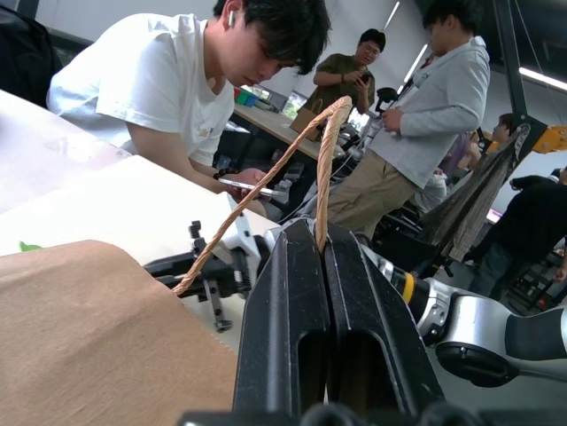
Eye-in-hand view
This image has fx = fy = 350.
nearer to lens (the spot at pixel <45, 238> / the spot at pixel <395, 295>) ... spot at pixel <395, 295>
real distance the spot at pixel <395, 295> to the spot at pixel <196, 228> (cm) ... 29.0
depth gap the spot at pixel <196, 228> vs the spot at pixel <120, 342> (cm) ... 13.7
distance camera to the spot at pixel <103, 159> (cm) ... 53.6
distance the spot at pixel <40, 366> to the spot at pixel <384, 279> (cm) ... 18.2
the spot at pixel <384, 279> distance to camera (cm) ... 7.1
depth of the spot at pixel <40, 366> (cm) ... 17.0
